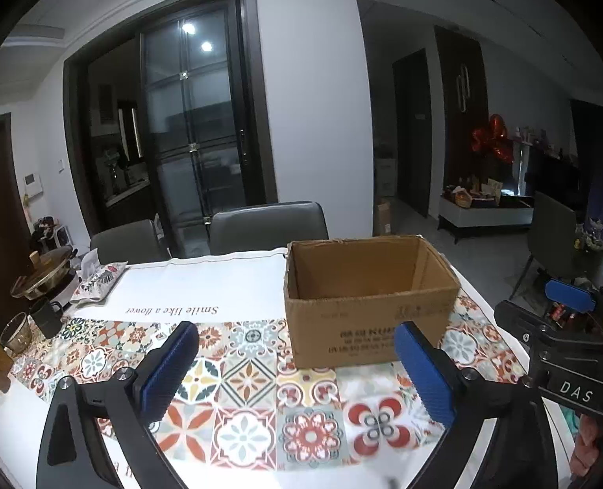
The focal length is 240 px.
<question>Compute the depth of pixel (384, 71) in camera coordinates. Measure in centimeters. Answer in JSON.</question>
<answer>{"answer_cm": 269.0}</answer>
<question>Compute the depth of pixel (281, 89) in camera coordinates. Measure in centimeters. Answer in JSON.</question>
<answer>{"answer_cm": 113.3}</answer>
<question>Compute the depth of pixel (452, 160) in camera coordinates. Measure in centimeters. Answer in JSON.</question>
<answer>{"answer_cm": 205.1}</answer>
<question>Compute the depth of pixel (201, 270) in camera coordinates. Measure in centimeters. Answer in JSON.</question>
<answer>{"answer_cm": 64.0}</answer>
<question>Compute the depth of pixel (267, 100) in camera coordinates. Measure in centimeters. Answer in JSON.</question>
<answer>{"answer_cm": 115.7}</answer>
